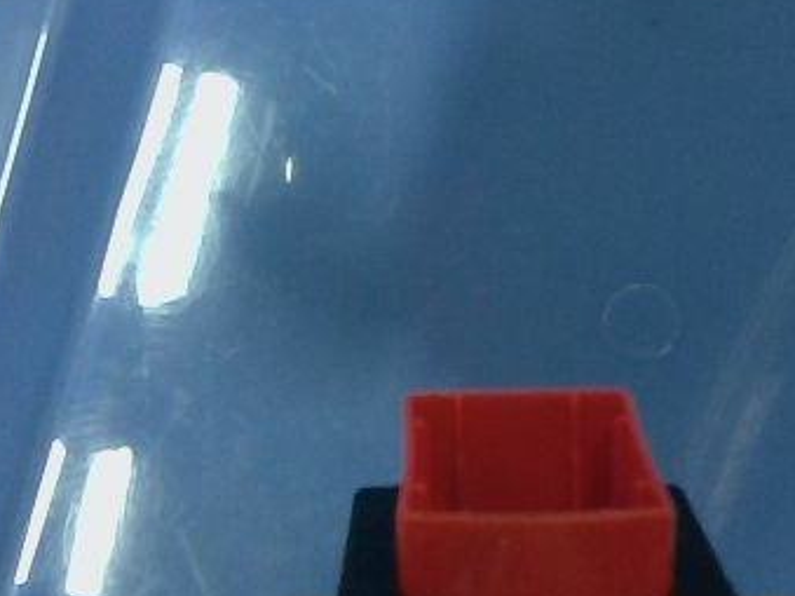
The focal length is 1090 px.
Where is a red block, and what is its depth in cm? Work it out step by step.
Position in the image: (545, 590)
Opposite edges: (399, 554), (674, 554)
Apparent size = 674 − 399 = 275 px
Real size ≈ 3.3 cm
Depth = focal length × real size / apparent size = 1090 × 3.3 / 275 = 13.1 cm
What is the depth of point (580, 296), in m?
0.22
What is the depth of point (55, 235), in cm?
19.6
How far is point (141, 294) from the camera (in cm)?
21.2
